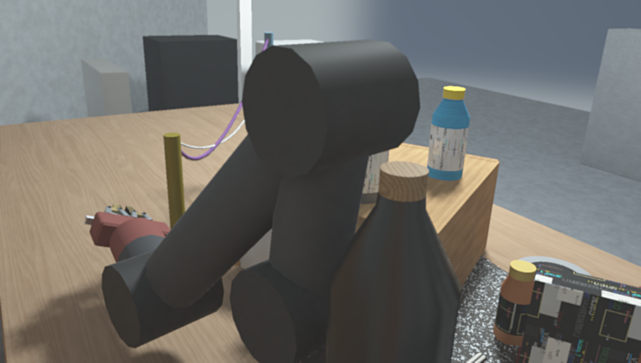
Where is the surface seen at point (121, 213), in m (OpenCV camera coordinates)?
(-0.275, 0.044, 0.714)

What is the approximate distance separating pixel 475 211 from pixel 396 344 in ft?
1.57

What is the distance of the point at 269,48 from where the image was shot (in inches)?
13.88

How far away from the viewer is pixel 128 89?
2.35m

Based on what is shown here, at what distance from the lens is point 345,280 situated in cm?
32.6

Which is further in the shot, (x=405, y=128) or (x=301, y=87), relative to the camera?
(x=405, y=128)

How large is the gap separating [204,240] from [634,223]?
2648mm

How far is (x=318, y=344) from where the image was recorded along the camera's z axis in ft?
1.42

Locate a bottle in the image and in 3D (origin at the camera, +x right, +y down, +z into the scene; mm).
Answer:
(448, 136), at (182, -64, 733)

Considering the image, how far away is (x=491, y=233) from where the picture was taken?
961mm

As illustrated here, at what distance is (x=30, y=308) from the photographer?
69.6 cm

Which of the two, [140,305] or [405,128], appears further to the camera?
[140,305]

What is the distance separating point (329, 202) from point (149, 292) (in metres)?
0.24

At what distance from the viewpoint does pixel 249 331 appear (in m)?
0.46

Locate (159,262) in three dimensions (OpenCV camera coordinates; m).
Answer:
(-0.160, 0.080, 0.512)

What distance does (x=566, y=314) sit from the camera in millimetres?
475

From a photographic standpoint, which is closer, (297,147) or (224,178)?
(297,147)

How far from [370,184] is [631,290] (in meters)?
0.30
